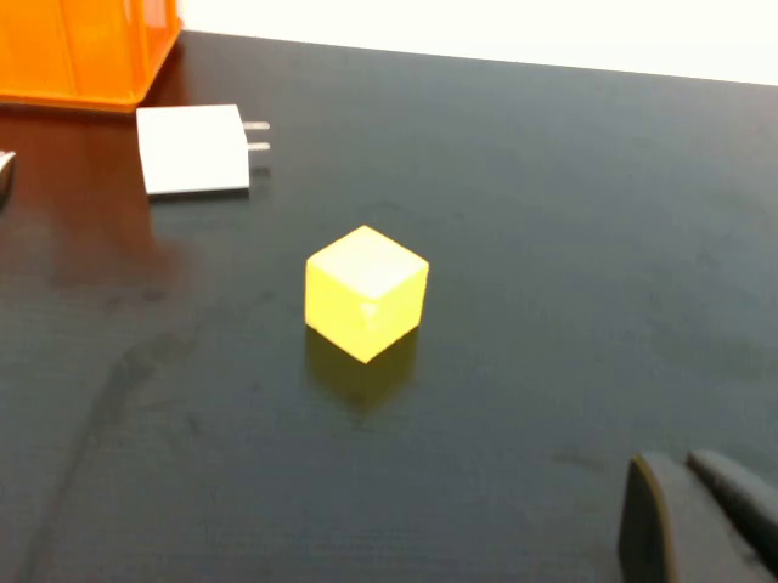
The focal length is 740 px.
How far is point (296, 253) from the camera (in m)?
0.361
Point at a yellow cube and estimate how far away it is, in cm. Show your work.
Location: (366, 293)
Endpoints: (333, 342), (394, 240)
Size in the image = sqrt((394 - 333)^2 + (342 - 240)^2) = 119 px
Actual size: about 5.0 cm
Distance from the camera = focal length * actual size / size in the image = 740 * 5.0 / 119 = 31.1 cm
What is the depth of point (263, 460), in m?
0.267
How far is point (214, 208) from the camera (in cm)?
38.3
